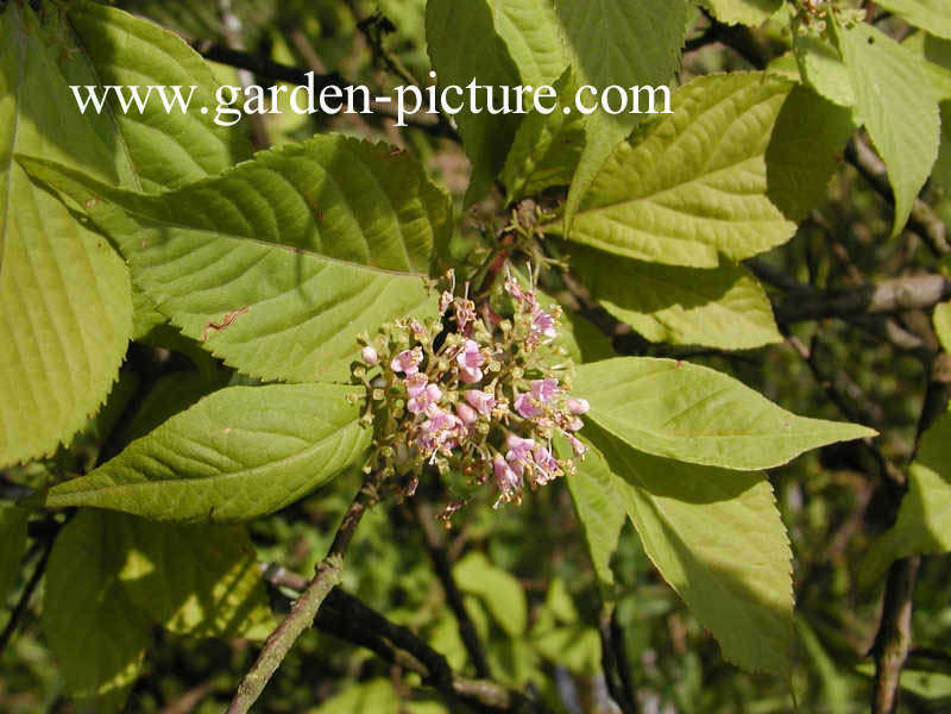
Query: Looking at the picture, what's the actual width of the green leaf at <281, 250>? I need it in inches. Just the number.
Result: 2.0
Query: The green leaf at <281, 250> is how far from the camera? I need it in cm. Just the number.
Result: 28.9
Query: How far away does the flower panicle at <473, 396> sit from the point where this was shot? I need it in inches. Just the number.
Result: 11.7
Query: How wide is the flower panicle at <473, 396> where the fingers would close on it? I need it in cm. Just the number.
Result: 5.3
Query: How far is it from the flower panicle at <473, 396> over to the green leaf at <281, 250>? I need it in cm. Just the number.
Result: 5.3
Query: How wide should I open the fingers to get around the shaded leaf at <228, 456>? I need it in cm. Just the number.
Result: 2.7
